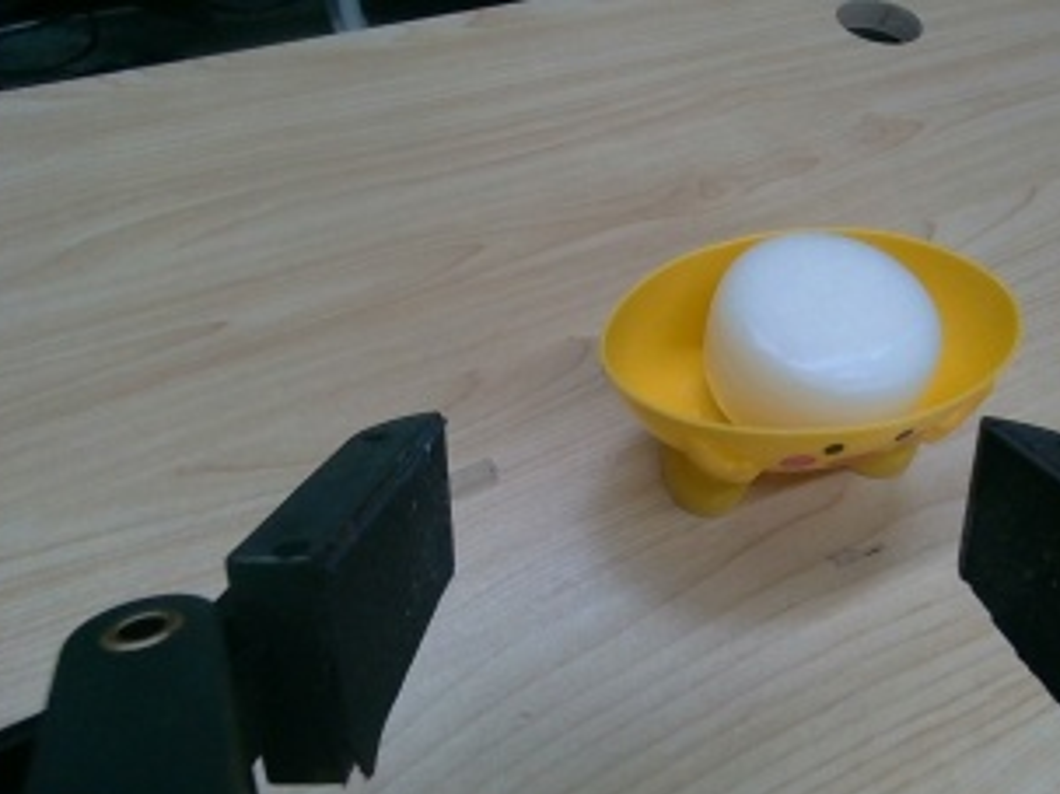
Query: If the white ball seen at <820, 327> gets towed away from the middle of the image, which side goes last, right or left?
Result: Left
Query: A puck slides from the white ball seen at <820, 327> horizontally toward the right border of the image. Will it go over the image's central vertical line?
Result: No
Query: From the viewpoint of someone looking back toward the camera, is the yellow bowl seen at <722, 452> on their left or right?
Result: Left
